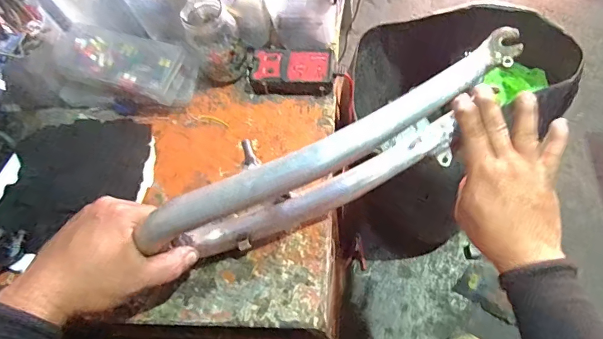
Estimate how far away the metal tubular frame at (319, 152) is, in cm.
42.3
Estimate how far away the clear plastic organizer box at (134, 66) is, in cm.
56.5
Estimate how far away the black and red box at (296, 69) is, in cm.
56.9
